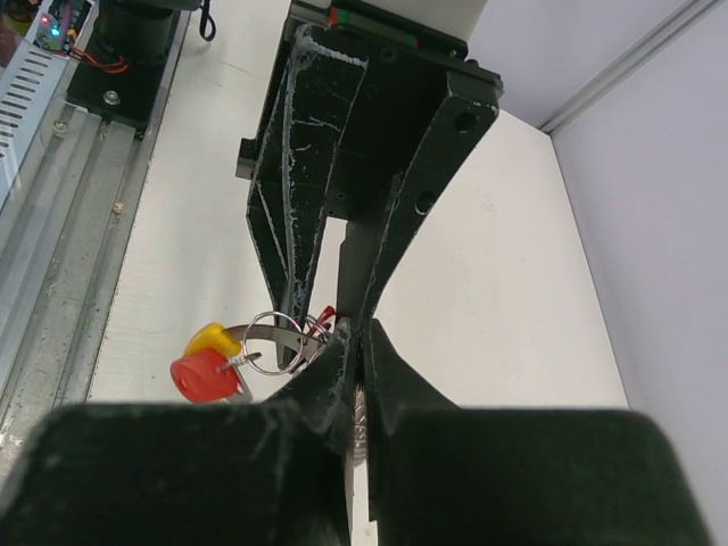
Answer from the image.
Query: How far is the point at (361, 265) from where the picture was taken?
(A) 18.1 cm
(B) 7.0 cm
(C) 11.3 cm
Result: (A)
Query: What distance separates the point at (298, 163) from the camera?
(A) 14.9 cm
(B) 7.6 cm
Result: (A)
Query: At what distance from the camera does the point at (402, 93) appear?
(A) 3.6 cm
(B) 7.4 cm
(C) 15.2 cm
Result: (C)
Query: What is the distance between the camera and the point at (122, 118)?
(A) 74.8 cm
(B) 23.9 cm
(C) 42.2 cm
Result: (C)
Query: Do you think the point at (327, 272) or the point at (549, 122) is closer to the camera?
(A) the point at (549, 122)
(B) the point at (327, 272)
Result: (B)
Query: What distance is the point at (458, 348) from the camera at?
(A) 91.2 cm
(B) 157.5 cm
(C) 52.8 cm
Result: (C)
